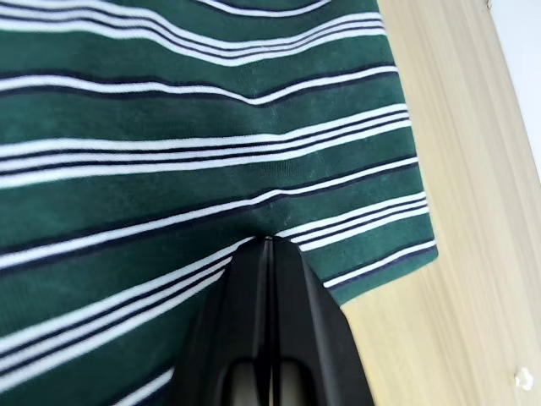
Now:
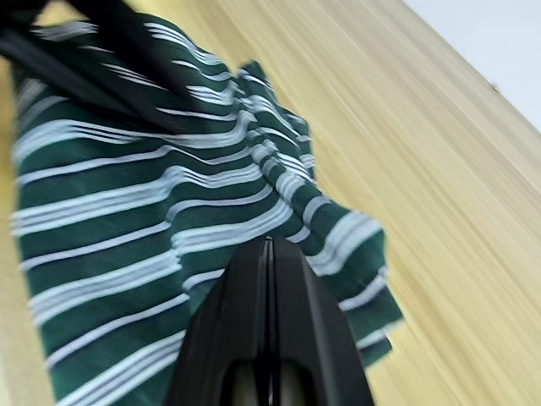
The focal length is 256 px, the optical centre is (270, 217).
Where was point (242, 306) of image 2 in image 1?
on the gripper
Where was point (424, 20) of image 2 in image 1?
out of view
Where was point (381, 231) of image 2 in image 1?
moved
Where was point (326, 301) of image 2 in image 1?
on the gripper
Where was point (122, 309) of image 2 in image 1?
moved
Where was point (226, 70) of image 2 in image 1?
out of view
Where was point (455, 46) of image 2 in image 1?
out of view
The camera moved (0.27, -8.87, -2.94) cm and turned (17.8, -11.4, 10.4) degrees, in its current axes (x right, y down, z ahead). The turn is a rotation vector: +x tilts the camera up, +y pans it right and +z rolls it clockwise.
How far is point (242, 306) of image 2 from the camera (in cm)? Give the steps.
In image 1: it moves with the camera, so can't triangulate
Depth ≈ 6.2 cm
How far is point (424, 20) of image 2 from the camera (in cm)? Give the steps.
In image 1: out of view, so can't triangulate
Depth ≈ 56.8 cm
